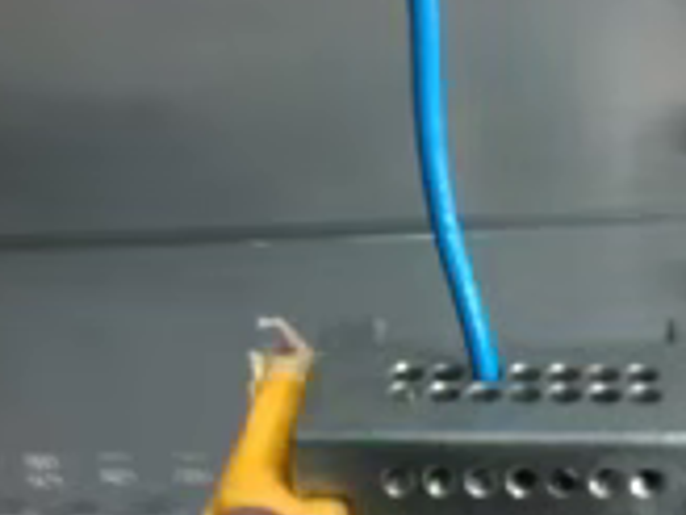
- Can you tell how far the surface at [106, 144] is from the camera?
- 0.286 metres
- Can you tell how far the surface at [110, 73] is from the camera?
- 0.282 metres
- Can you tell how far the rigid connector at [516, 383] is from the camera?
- 0.123 metres
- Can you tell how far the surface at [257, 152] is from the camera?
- 0.273 metres
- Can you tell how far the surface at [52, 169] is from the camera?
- 0.293 metres
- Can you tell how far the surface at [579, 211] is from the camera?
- 0.248 metres
